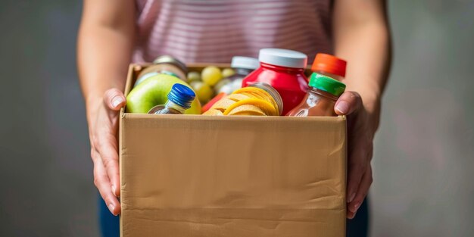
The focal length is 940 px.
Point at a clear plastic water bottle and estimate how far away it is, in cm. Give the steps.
Pixel: (176, 101)
Edges: (148, 113), (192, 91)
Size in pixels = sqrt((192 - 148)^2 + (113 - 91)^2) = 49 px
True size ≈ 5.3 cm
Depth = focal length * true size / size in pixels = 940 * 5.3 / 49 = 101.7 cm
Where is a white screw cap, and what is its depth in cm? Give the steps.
Pixel: (283, 57)
Edges: (259, 54), (307, 60)
Size in pixels = sqrt((307 - 259)^2 + (60 - 54)^2) = 48 px
True size ≈ 5.7 cm
Depth = focal length * true size / size in pixels = 940 * 5.7 / 48 = 111.6 cm
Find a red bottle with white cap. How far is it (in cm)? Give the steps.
Pixel: (282, 75)
Edges: (260, 51), (304, 96)
Size in pixels = sqrt((304 - 260)^2 + (96 - 51)^2) = 63 px
True size ≈ 7.5 cm
Depth = focal length * true size / size in pixels = 940 * 7.5 / 63 = 111.9 cm
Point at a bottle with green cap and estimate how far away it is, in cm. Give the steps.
Pixel: (319, 97)
Edges: (296, 116), (337, 80)
Size in pixels = sqrt((337 - 296)^2 + (116 - 80)^2) = 55 px
True size ≈ 6.1 cm
Depth = focal length * true size / size in pixels = 940 * 6.1 / 55 = 104.3 cm
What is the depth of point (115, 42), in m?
1.398
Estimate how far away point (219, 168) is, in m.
1.003
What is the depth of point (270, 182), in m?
1.011
